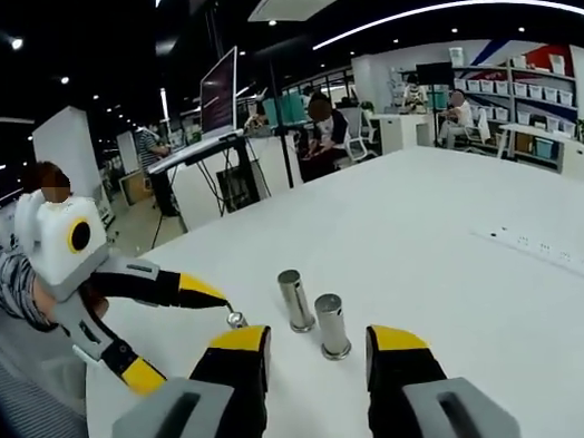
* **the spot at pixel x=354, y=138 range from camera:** 2.33 m.
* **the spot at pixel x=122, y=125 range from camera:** 3.84 m.
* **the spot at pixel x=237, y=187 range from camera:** 2.51 m.
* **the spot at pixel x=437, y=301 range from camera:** 0.20 m.
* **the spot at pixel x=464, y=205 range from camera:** 0.36 m.
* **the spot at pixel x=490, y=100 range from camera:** 2.88 m.
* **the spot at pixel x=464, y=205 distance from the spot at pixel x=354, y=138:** 2.16 m.
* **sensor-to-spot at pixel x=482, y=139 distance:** 2.80 m.
